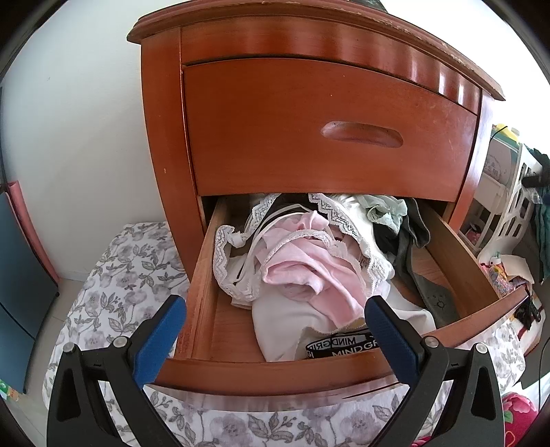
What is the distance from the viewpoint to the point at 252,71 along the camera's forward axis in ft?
0.505

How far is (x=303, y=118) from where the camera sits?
0.611 feet

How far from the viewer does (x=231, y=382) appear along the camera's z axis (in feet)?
0.329

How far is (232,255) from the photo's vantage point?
0.832 feet

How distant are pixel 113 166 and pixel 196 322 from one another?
70.7cm

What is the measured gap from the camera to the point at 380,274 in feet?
0.575

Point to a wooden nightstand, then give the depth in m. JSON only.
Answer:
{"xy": [275, 120], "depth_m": 0.188}

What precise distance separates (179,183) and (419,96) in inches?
11.80

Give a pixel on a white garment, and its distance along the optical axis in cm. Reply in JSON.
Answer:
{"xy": [285, 326], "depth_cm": 18.5}

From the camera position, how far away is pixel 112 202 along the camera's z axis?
2.069 feet

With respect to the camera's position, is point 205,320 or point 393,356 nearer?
point 393,356

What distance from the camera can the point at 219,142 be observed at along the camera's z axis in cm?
19.8

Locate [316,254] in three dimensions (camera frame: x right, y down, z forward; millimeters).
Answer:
(38, 17, 186)

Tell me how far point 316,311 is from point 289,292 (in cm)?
3.1

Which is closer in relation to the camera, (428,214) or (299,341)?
(299,341)

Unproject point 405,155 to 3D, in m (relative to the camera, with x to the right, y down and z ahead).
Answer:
(0.160, -0.097, 0.207)

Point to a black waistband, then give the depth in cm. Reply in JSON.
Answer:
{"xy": [340, 345], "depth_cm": 15.3}

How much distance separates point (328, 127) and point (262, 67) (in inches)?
3.55

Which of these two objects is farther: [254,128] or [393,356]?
[254,128]

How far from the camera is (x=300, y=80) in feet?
0.529
